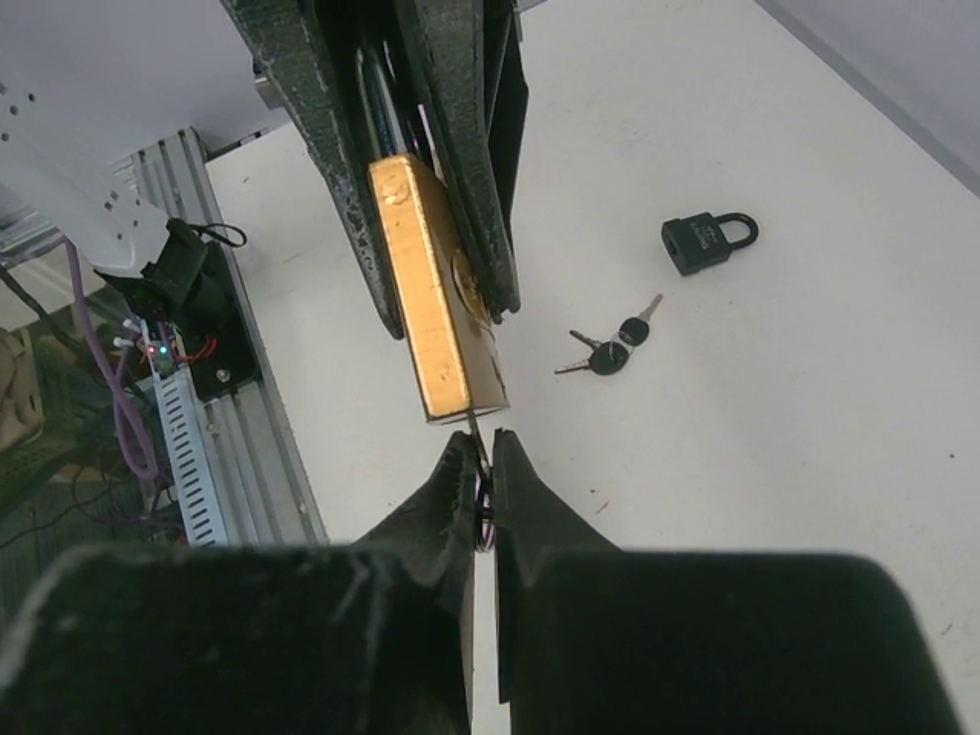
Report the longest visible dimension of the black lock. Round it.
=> About 4 in.
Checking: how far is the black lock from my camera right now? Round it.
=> About 23 in.
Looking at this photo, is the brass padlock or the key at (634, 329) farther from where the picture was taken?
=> The key.
